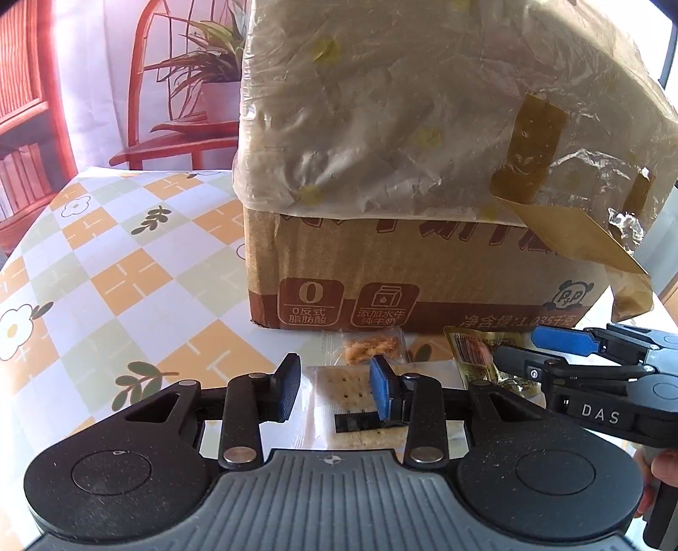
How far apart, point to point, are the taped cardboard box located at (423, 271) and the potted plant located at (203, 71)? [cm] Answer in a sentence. I get 51.4 cm.
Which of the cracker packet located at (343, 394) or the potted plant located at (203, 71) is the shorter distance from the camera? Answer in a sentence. The cracker packet is nearer.
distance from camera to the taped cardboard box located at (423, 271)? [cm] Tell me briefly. Depth: 16.8 cm.
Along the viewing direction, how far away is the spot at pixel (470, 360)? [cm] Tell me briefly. Depth: 19.4 cm.
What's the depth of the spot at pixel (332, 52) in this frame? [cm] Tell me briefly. Approximately 8.6 cm.
